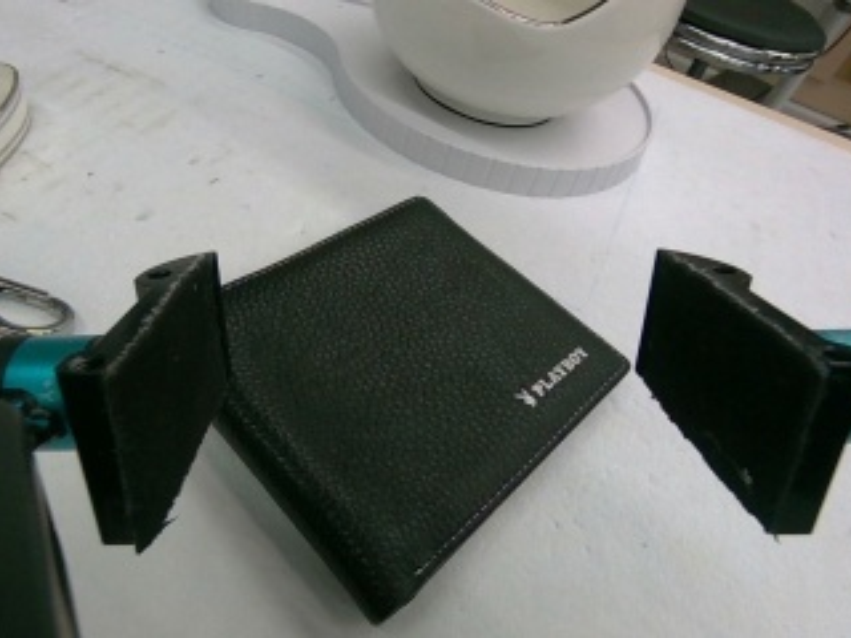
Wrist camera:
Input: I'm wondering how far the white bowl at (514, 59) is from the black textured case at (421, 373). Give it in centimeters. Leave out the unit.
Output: 13.5
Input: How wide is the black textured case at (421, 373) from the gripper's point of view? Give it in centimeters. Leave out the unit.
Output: 9.3
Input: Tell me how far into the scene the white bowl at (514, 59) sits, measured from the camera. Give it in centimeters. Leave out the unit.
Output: 22.1
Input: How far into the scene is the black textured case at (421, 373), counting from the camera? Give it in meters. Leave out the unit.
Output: 0.161
